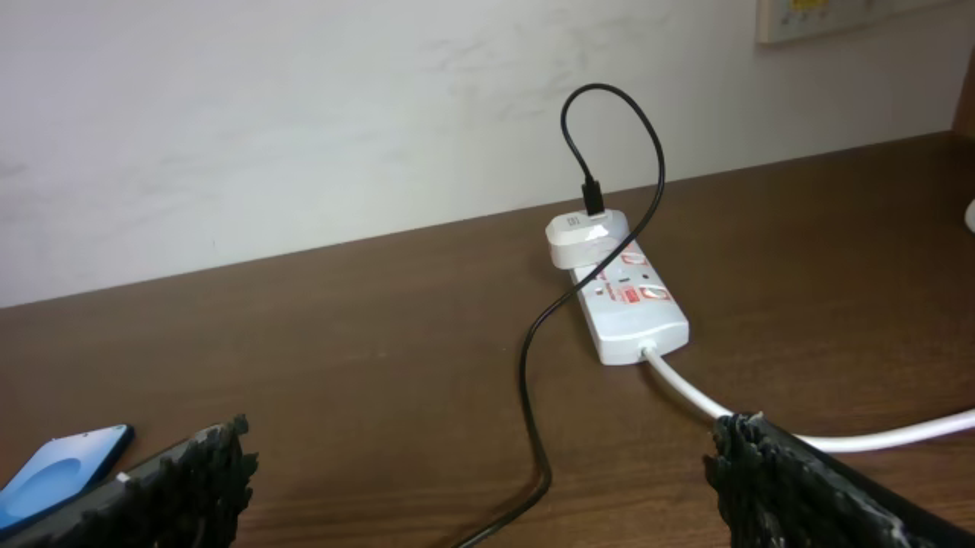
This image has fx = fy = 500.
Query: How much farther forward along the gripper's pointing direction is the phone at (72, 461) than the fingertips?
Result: approx. 19.6 cm
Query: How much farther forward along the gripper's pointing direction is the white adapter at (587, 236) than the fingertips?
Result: approx. 31.6 cm
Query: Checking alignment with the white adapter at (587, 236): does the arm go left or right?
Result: right
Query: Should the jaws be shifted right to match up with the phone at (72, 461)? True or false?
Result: false
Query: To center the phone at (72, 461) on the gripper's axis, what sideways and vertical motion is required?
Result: 30.3 cm left, 20.5 cm down
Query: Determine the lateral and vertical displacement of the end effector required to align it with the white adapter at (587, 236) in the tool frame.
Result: 8.5 cm right, 7.2 cm down
